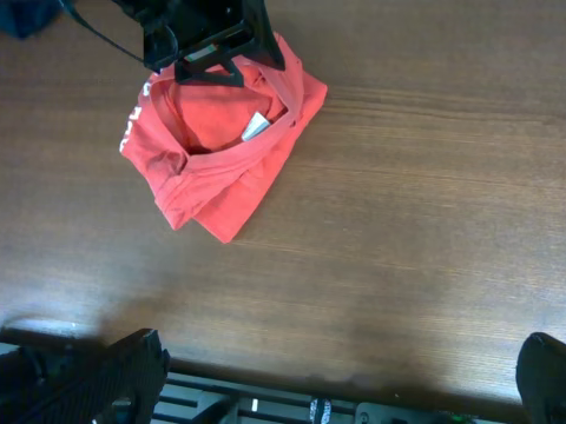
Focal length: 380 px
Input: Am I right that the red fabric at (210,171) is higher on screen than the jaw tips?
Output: yes
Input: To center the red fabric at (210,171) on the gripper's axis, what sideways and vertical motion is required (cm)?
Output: left: 14.0 centimetres / down: 6.0 centimetres
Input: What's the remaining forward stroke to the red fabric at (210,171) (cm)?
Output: 31.7 centimetres
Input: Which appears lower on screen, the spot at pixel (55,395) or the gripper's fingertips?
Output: the spot at pixel (55,395)
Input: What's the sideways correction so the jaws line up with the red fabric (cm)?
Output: left: 14.0 centimetres
